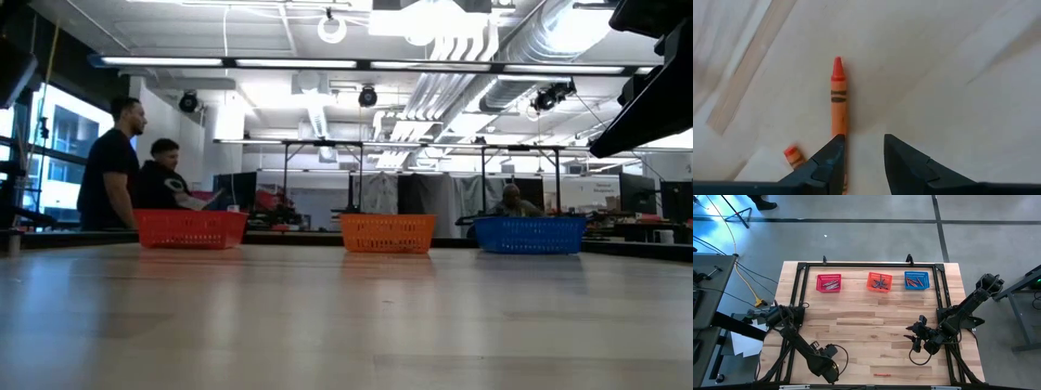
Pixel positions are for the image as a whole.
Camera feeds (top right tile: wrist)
<question>Is the closest approach of the TCP's axis to the orange crayon @ (838, 103) within 10 mm?</question>
<answer>No.</answer>
<question>What is the forward (approach-axis) distance from the jaw tips to the orange crayon @ (838, 103)? [mm] Tell me briefly.</question>
<answer>9 mm ahead.</answer>
